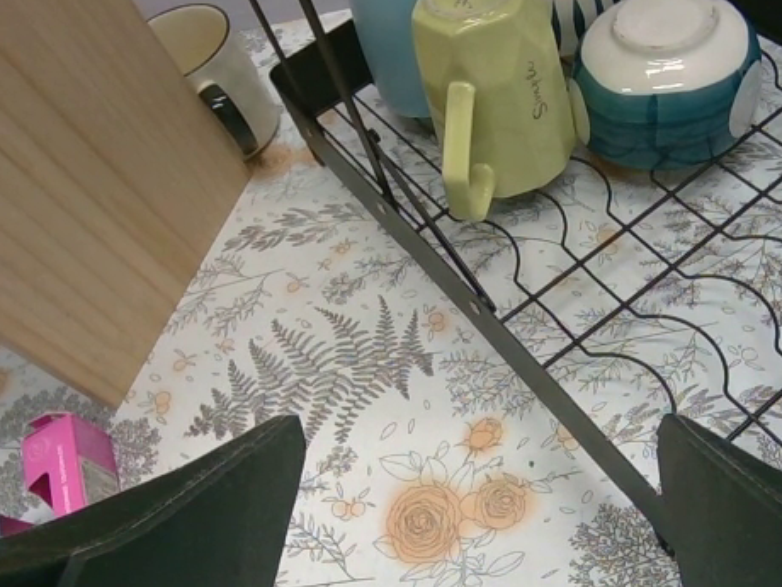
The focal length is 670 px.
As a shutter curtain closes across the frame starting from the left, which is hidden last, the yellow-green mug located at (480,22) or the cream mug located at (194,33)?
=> the yellow-green mug
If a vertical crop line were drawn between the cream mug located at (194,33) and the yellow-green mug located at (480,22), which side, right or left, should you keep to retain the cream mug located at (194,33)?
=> left
